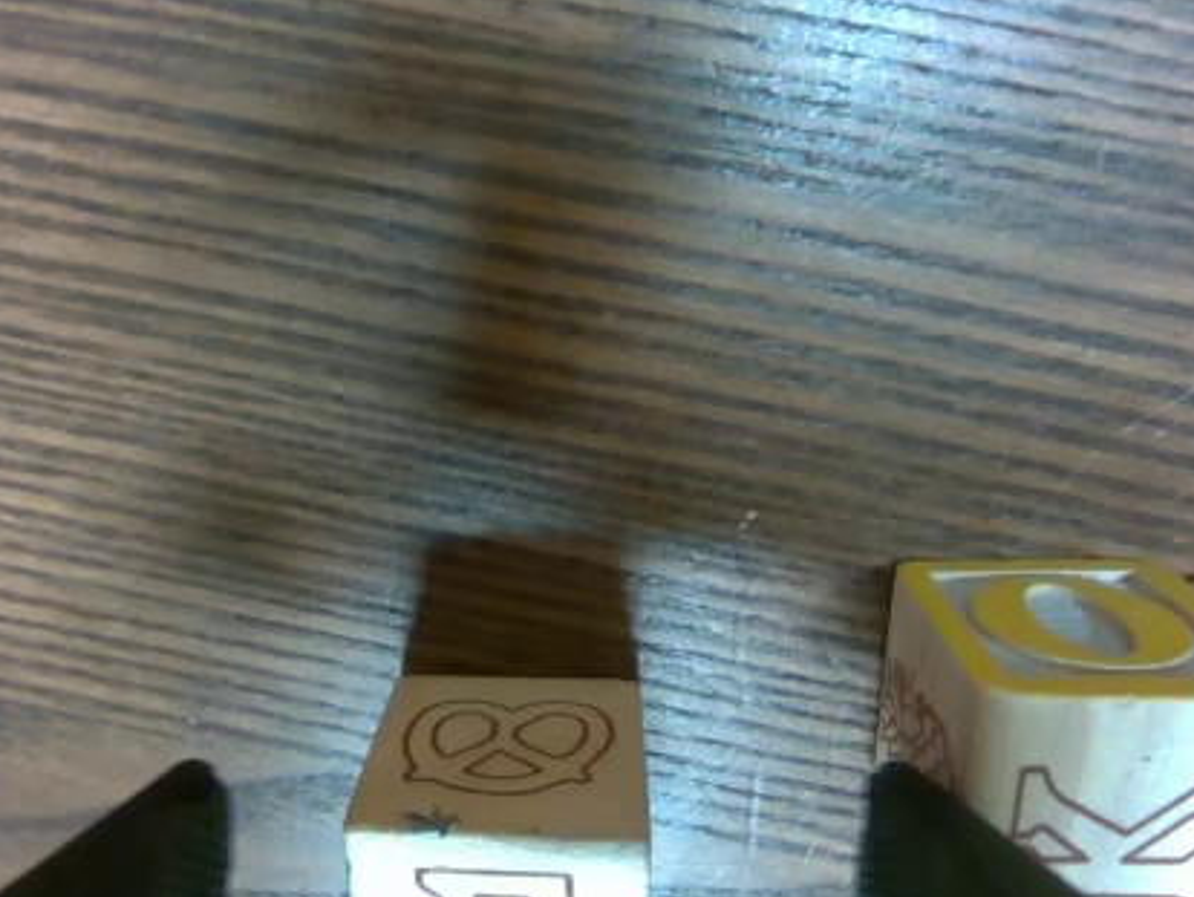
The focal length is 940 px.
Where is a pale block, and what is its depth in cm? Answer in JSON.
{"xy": [500, 811], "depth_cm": 9.2}
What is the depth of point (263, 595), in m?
0.116
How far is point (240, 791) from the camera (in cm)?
12.6
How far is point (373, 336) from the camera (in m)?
0.105
